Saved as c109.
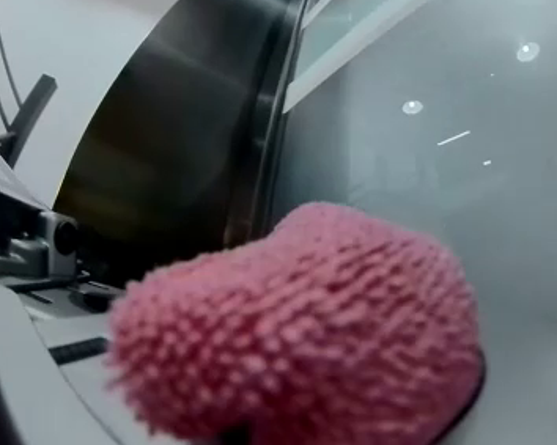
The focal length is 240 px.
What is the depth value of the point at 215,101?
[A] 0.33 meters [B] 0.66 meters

[A]

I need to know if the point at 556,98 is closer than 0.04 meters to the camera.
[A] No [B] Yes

[A]

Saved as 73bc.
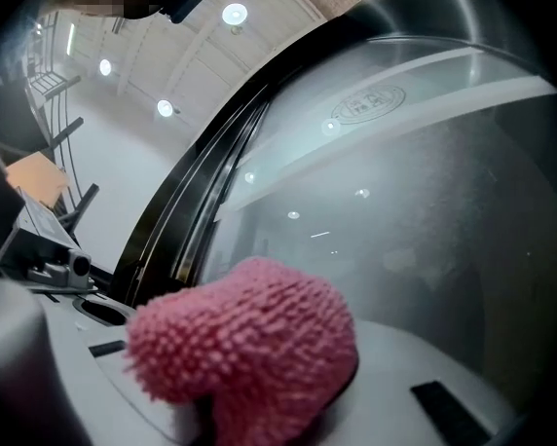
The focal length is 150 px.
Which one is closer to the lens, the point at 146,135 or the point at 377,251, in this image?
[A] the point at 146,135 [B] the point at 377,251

[B]

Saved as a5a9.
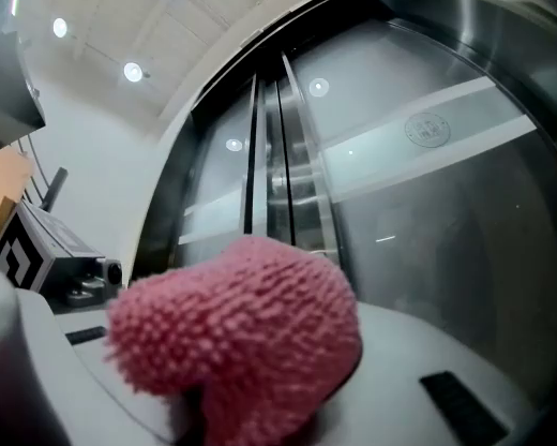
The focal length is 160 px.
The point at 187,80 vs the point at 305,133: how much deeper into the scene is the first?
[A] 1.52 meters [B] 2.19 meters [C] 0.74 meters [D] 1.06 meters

[B]

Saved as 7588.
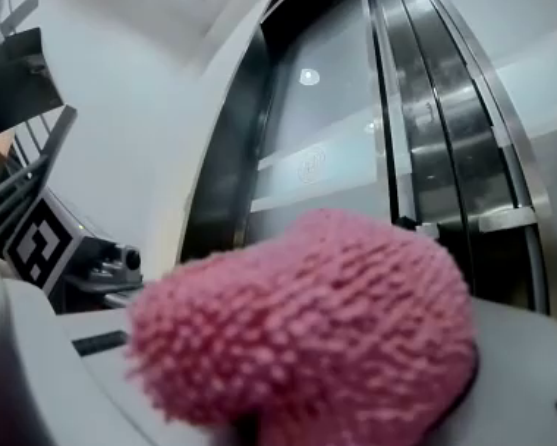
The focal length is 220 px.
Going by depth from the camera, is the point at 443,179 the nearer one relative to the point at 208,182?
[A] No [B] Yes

[B]

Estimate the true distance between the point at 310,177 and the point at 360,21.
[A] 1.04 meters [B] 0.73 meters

[B]

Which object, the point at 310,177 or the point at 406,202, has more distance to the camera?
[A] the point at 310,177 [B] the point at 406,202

[A]

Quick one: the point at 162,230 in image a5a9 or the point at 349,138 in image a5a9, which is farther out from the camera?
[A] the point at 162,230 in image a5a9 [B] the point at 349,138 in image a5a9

[A]

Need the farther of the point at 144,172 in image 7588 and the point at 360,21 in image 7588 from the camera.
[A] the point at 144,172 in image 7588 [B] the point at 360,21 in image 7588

[A]

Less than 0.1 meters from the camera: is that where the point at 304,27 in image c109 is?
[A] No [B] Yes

[A]

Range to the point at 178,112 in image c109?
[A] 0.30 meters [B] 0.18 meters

[A]

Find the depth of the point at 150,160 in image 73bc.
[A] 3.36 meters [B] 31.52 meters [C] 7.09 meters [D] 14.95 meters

[A]

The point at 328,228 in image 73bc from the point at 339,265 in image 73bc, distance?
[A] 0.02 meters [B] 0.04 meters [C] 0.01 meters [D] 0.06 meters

[B]

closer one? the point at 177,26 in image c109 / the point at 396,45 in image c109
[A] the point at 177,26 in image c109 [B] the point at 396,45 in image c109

[B]

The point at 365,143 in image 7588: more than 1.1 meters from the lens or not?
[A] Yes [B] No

[B]

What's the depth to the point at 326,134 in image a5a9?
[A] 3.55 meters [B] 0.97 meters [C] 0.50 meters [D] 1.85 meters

[C]

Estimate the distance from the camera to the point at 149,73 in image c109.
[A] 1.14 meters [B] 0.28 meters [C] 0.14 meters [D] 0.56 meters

[B]

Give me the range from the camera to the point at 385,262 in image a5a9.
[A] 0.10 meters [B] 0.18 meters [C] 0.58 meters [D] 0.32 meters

[D]

